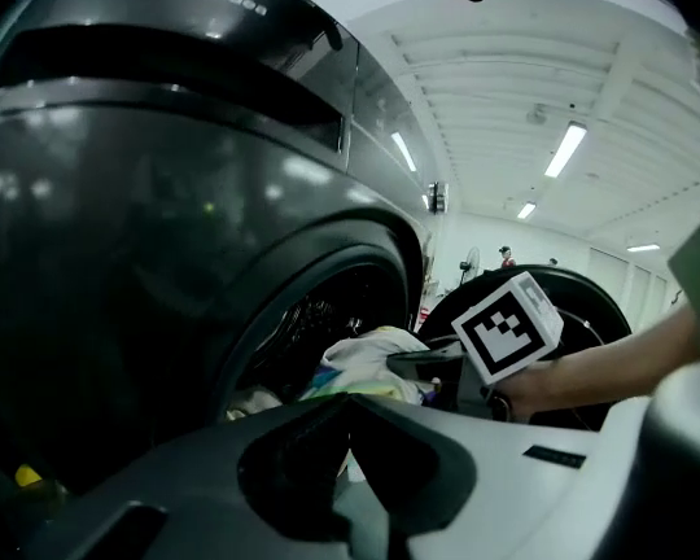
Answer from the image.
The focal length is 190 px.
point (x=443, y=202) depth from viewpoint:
1.1 ft.
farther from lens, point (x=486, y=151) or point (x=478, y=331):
Point (x=486, y=151).
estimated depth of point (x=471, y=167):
10.0 ft.
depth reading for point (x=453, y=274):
16.7 ft.
